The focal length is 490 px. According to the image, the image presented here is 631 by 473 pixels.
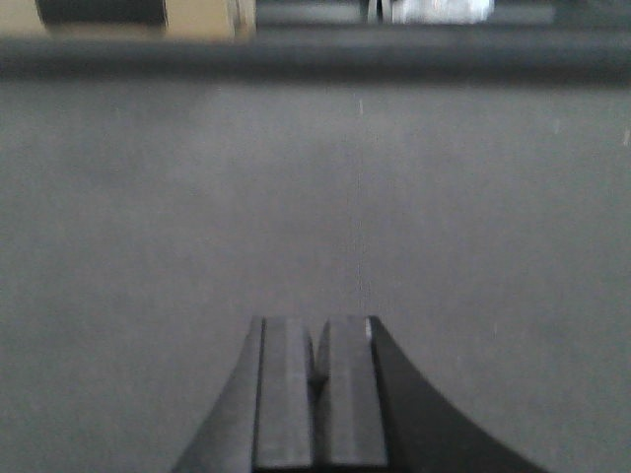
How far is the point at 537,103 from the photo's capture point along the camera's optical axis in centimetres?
81.9

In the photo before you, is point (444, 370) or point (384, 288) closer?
point (444, 370)

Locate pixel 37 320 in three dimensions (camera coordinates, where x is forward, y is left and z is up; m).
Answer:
(0.460, 0.259, -0.094)

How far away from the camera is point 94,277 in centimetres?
50.5

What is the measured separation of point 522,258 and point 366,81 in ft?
1.62

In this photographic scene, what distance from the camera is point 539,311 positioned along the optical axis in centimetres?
46.0

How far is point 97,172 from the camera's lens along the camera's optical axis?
661 millimetres

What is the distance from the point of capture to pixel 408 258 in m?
0.52

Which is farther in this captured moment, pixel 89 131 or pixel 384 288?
pixel 89 131

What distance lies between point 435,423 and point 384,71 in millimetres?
867

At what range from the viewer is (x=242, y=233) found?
560 millimetres

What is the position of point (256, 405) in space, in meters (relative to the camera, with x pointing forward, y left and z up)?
(0.086, 0.010, -0.032)

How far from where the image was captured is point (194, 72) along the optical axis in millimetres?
917

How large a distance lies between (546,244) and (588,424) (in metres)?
0.21

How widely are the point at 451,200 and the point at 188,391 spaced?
0.38 m

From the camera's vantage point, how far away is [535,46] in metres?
0.83

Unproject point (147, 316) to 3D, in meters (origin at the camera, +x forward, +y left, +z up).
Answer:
(0.463, 0.158, -0.091)

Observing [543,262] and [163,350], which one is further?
[543,262]

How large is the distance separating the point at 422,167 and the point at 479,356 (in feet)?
1.01

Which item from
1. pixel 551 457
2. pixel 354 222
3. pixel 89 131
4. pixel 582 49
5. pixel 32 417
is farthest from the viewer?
pixel 582 49

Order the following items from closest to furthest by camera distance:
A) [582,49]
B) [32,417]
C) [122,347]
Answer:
1. [32,417]
2. [122,347]
3. [582,49]

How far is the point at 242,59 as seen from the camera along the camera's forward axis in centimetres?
88.7

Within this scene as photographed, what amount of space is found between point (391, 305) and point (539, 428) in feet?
0.51
